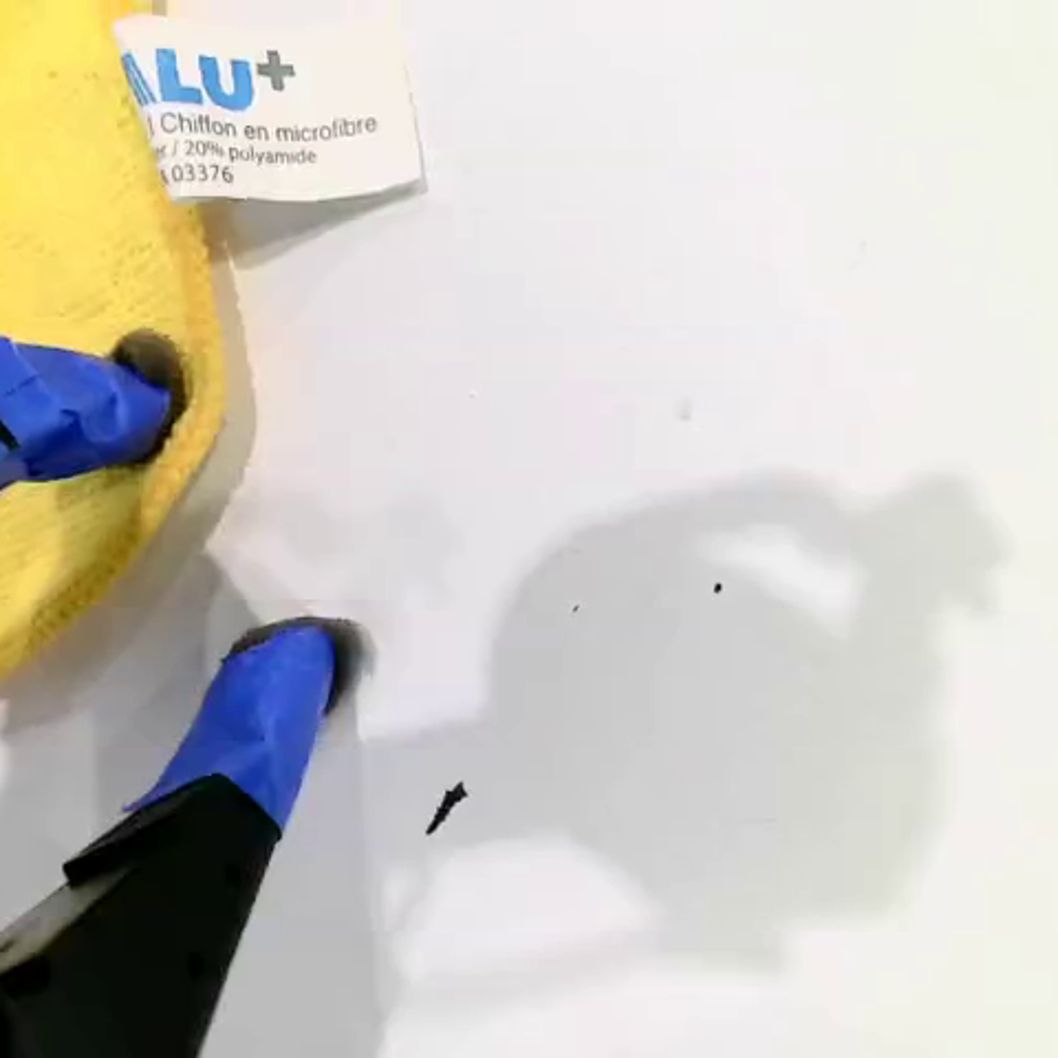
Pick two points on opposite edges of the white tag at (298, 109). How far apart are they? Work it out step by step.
Actual size: about 4.0 cm
Endpoints: (137, 109), (415, 109)
Apparent size = 415 - 137 = 278 px
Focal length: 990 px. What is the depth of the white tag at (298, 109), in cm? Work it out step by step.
Depth = focal length * actual size / apparent size = 990 * 4.0 / 278 = 14.2 cm
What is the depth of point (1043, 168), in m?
0.122
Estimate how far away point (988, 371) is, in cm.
12.5
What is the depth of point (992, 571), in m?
0.127
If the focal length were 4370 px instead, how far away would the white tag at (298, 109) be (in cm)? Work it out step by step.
Depth = focal length * actual size / apparent size = 4370 * 4.0 / 278 = 62.9 cm
